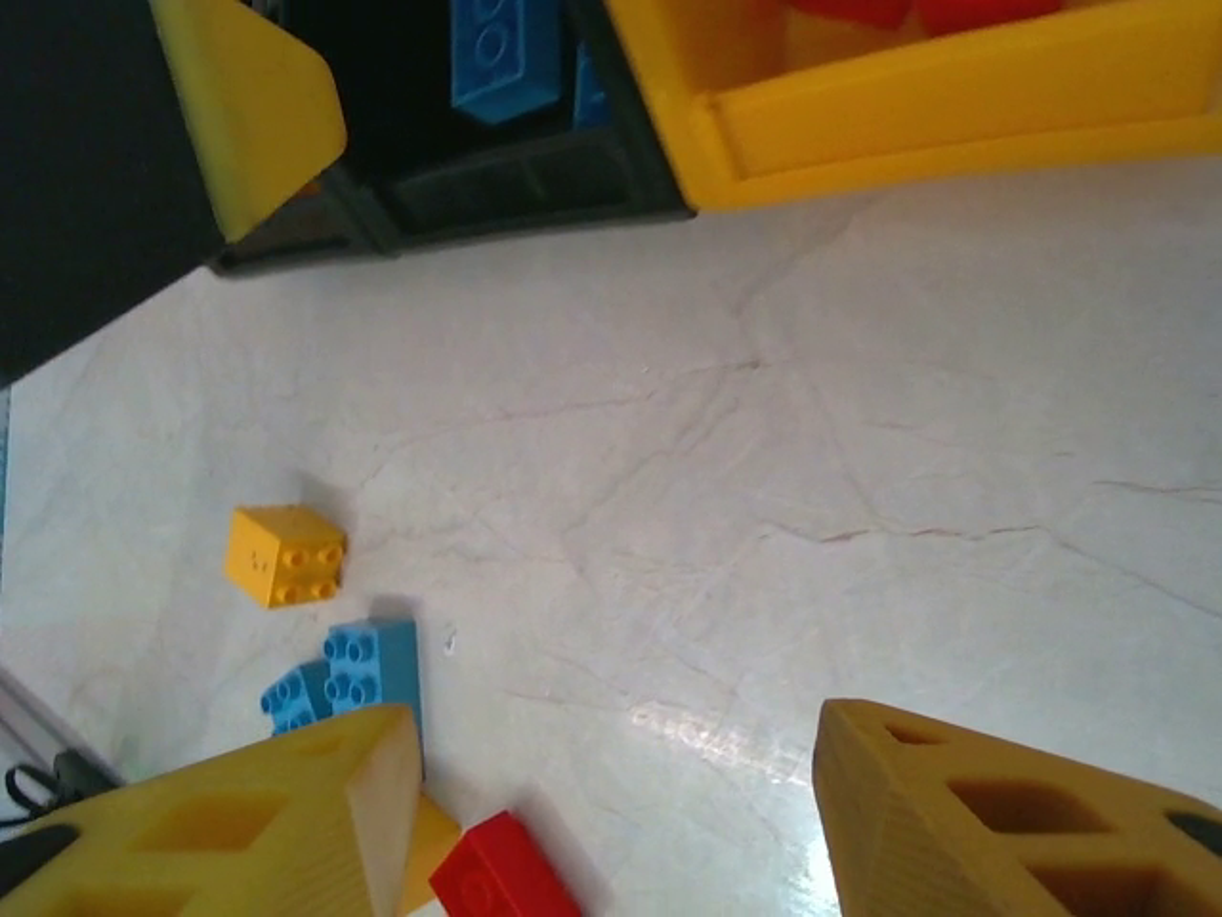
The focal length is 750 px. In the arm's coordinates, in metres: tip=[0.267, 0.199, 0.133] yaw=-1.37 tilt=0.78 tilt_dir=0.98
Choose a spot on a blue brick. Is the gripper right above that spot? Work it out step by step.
Blue brick: pixel (503, 39)
Where the gripper would land: (883, 618)
Gap right in the picture ≈ -0.103 m
Gap up in the picture ≈ 0.178 m
Picture right, in the arm's axes = (cos(yaw), sin(yaw)) = (cos(-1.37), sin(-1.37)) = (0.199, -0.980)
Picture up, in the arm's axes = (-sin(yaw), cos(yaw)) = (0.980, 0.199)
Move = gap right × picture right + gap up × picture up = -0.103 × (0.199, -0.980) + 0.178 × (0.980, 0.199) = (0.154, 0.136) m
New position = tip + move = (0.267, 0.199) + (0.154, 0.136) = (0.421, 0.335) m
Distance to move = √(0.154² + 0.136²) = 0.205 m
Lined up (within 0.02 m)? 0.205 ≥ 0.02, so no
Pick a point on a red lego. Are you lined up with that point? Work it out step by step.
Red lego: pixel (499, 874)
Where the gripper would land: (883, 618)
Gap right in the picture ≈ -0.120 m
Gap up in the picture ≈ -0.089 m
Picture right, in the arm's axes = (cos(yaw), sin(yaw)) = (cos(-1.37), sin(-1.37)) = (0.199, -0.980)
Picture up, in the arm's axes = (-sin(yaw), cos(yaw)) = (0.980, 0.199)
Move = gap right × picture right + gap up × picture up = -0.120 × (0.199, -0.980) + (-0.089) × (0.980, 0.199) = (-0.111, 0.100) m
New position = tip + move = (0.267, 0.199) + (-0.111, 0.100) = (0.156, 0.299) m
Distance to move = √((-0.111)² + 0.100²) = 0.149 m
Lined up (within 0.02 m)? 0.149 ≥ 0.02, so no
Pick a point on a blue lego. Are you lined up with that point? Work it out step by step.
Blue lego: pixel (294, 702)
Where the gripper would land: (883, 618)
Gap right in the picture ≈ -0.241 m
Gap up in the picture ≈ -0.051 m
Picture right, in the arm's axes = (cos(yaw), sin(yaw)) = (cos(-1.37), sin(-1.37)) = (0.199, -0.980)
Picture up, in the arm's axes = (-sin(yaw), cos(yaw)) = (0.980, 0.199)
Move = gap right × picture right + gap up × picture up = -0.241 × (0.199, -0.980) + (-0.051) × (0.980, 0.199) = (-0.098, 0.226) m
New position = tip + move = (0.267, 0.199) + (-0.098, 0.226) = (0.169, 0.425) m
Distance to move = √((-0.098)² + 0.226²) = 0.246 m
Lined up (within 0.02 m)? 0.246 ≥ 0.02, so no
